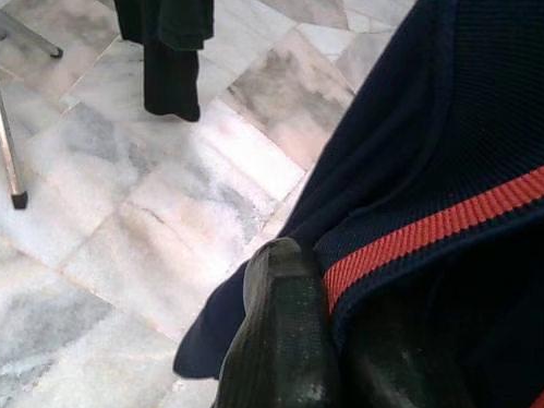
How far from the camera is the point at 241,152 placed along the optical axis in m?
1.04

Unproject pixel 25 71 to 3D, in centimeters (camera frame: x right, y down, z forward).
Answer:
(-58.2, -31.3, 107.8)

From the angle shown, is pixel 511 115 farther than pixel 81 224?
No

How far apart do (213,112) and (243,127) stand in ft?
0.28

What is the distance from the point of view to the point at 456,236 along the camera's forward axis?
2.41 inches

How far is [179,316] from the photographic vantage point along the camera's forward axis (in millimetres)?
833

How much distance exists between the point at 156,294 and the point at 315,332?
0.84 m

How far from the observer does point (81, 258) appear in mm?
865

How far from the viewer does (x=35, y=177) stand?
0.94 m

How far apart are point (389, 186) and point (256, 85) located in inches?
43.68

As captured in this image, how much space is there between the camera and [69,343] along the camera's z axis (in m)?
0.79

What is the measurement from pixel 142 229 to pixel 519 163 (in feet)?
2.95

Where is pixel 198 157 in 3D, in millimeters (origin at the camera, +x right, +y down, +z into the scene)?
(-165, -105, 1016)

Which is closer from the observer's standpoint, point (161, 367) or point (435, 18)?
point (435, 18)

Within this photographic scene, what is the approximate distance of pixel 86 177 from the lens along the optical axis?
3.124 ft

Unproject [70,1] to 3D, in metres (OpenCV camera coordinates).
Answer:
(-0.539, -0.541, 1.224)

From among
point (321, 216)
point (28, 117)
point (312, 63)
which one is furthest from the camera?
point (312, 63)

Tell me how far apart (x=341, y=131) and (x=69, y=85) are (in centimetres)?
111.2

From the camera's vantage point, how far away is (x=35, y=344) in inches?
30.70

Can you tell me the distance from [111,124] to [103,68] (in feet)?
0.60

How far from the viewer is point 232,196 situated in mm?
975

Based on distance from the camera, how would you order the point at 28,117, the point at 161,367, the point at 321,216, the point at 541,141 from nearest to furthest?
the point at 541,141, the point at 321,216, the point at 161,367, the point at 28,117

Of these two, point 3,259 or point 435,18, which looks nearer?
point 435,18
